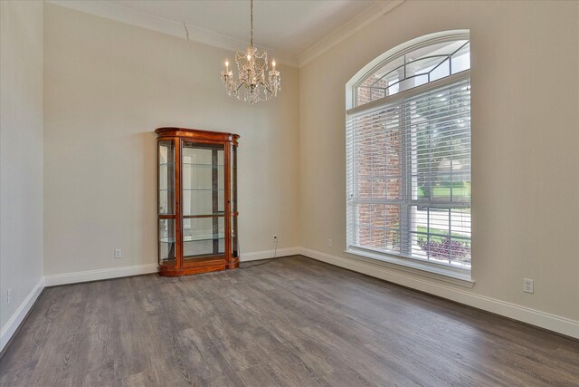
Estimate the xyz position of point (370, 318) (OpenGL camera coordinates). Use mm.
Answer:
(732, -1128, -2756)

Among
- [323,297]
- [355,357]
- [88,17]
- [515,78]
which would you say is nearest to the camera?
[355,357]

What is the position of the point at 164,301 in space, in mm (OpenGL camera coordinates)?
(-1322, -1136, -3219)

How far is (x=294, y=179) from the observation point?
5.61 meters

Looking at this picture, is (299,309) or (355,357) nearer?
(355,357)

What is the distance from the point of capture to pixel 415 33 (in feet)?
11.6

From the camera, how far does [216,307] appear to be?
3.04 meters

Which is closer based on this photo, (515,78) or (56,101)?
(515,78)

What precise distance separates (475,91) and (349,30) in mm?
2205

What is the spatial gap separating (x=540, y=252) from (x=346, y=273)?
2.27 meters

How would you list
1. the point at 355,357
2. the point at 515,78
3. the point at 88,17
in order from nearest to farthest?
the point at 355,357 < the point at 515,78 < the point at 88,17

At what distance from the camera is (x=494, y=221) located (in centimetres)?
284

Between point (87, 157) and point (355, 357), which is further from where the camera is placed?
point (87, 157)

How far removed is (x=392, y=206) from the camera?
399 centimetres

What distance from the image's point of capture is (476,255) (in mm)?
2967

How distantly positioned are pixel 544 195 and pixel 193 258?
4.02 meters

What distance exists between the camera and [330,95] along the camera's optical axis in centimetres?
489

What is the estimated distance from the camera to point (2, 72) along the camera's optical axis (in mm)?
2281

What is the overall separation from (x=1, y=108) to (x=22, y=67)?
82cm

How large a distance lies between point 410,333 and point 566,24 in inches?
107

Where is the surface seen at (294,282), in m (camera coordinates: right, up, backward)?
(0.06, -1.13, -3.90)

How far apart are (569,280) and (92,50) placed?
561cm

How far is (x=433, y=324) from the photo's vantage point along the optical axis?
2.61 meters
